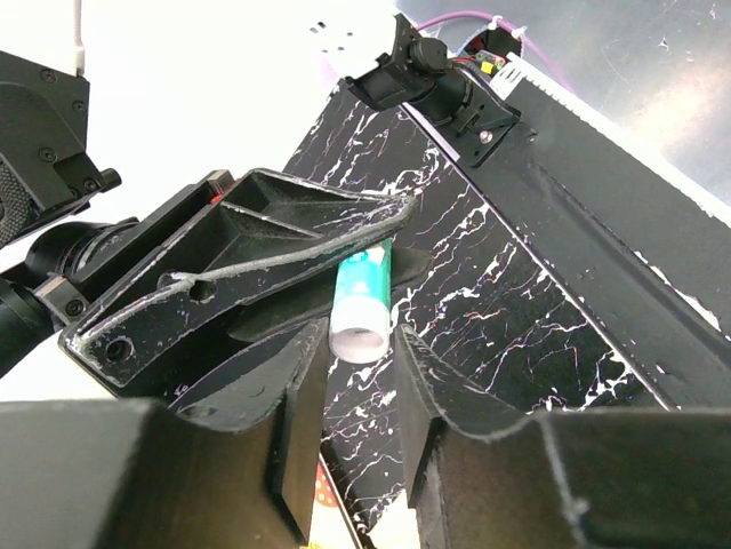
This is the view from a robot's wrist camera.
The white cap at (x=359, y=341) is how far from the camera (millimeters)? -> 139 millimeters.
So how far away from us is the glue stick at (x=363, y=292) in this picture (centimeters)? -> 14.3 centimeters.
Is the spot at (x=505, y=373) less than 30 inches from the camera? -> Yes.
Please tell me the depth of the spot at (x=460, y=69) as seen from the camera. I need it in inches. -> 20.9 inches.
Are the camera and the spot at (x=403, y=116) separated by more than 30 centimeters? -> Yes.
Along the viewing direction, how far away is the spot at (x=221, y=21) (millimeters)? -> 655 millimeters.
